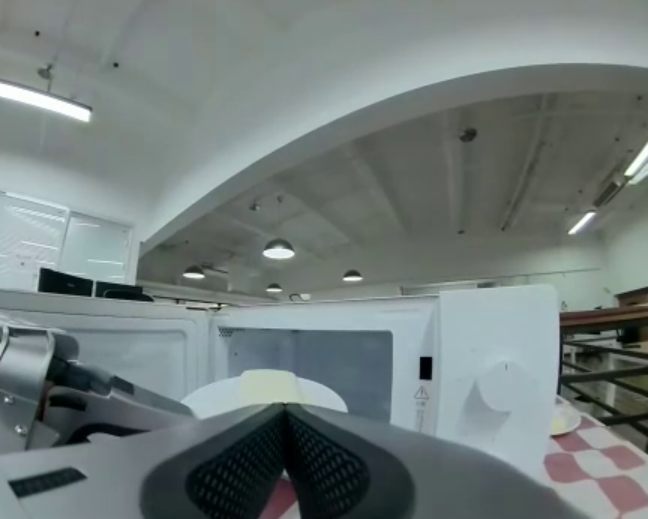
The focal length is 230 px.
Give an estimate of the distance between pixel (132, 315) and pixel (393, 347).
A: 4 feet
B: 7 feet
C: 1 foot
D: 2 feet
C
